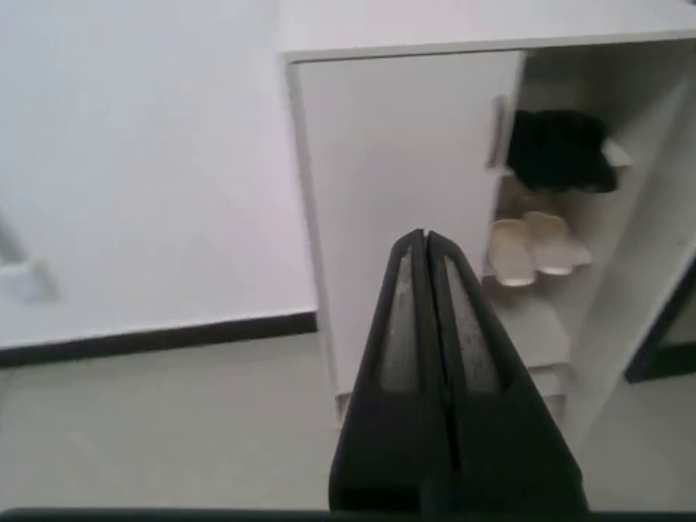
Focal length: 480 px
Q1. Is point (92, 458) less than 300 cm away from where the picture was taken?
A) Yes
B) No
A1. A

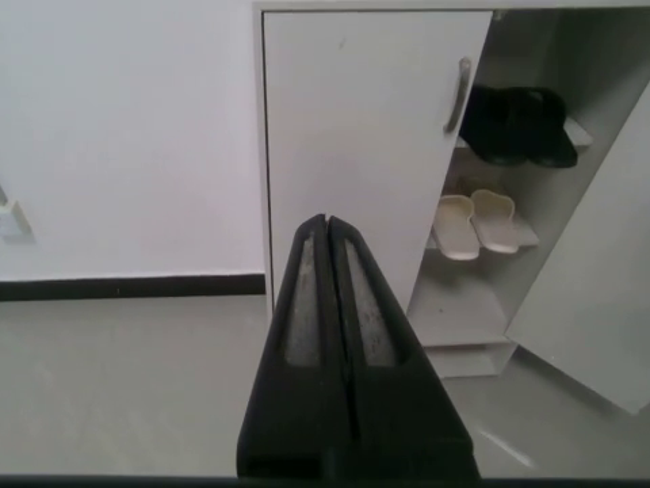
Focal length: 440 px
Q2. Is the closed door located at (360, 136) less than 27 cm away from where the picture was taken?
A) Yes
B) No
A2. B

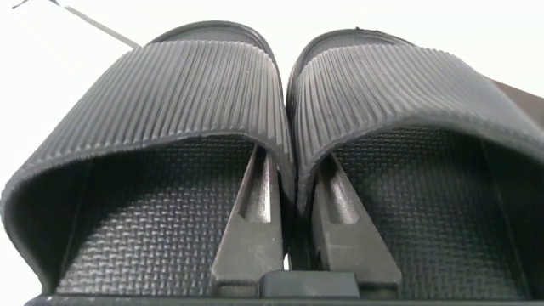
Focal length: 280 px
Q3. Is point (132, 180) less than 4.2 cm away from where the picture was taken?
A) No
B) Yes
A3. A

